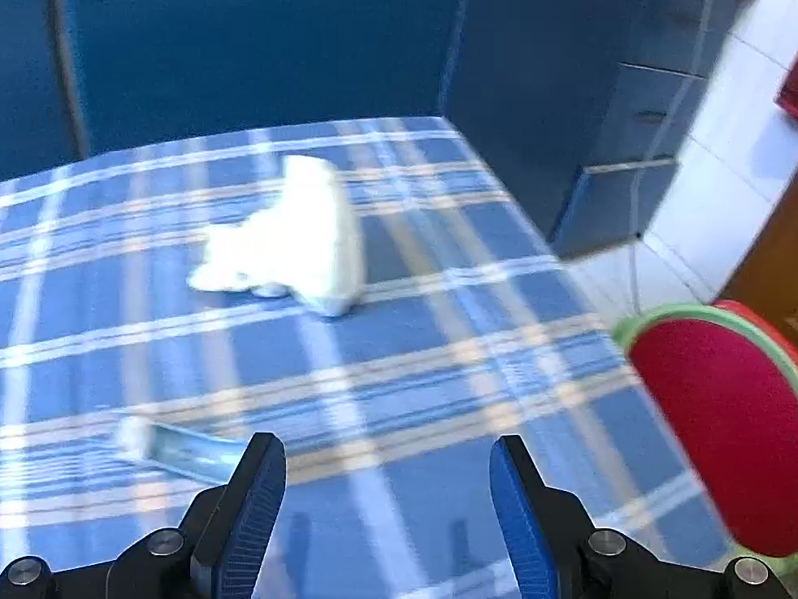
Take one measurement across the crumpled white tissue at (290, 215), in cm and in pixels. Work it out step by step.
Physical size ≈ 6.8 cm
Edges: (273, 297), (303, 155)
Size in pixels = √((303 − 273)² + (297 − 155)²) = 145 px
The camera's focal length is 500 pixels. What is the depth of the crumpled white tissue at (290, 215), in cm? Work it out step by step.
Distance = focal length × physical size ÷ size in pixels = 500 × 6.8 ÷ 145 = 23.4 cm
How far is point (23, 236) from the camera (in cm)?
25.3
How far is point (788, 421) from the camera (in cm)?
34.7
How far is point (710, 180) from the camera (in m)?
1.021
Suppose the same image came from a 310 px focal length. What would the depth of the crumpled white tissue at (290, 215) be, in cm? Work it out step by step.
Distance = focal length × physical size ÷ size in pixels = 310 × 6.8 ÷ 145 = 14.5 cm
